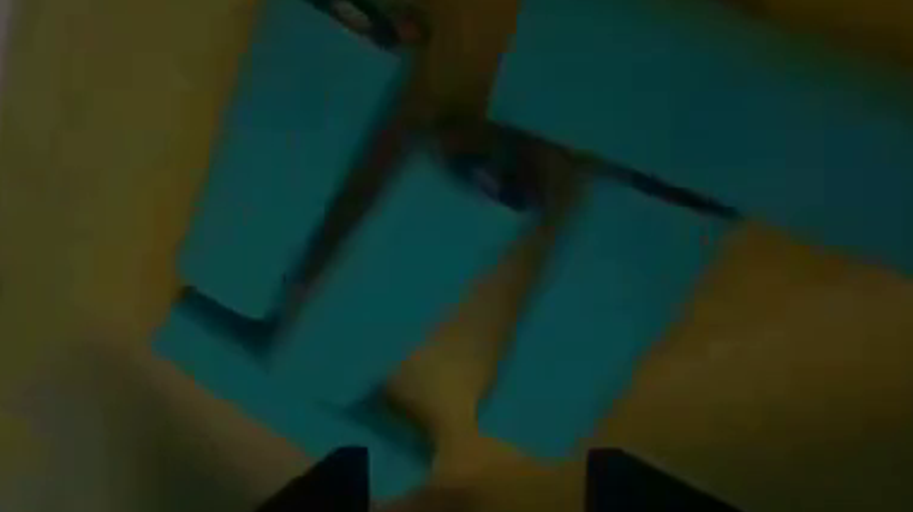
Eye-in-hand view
From fingertips to the cyan oblong block at (x=200, y=342), what's the distance, in inches? Roughly is fine. -> approx. 3 inches
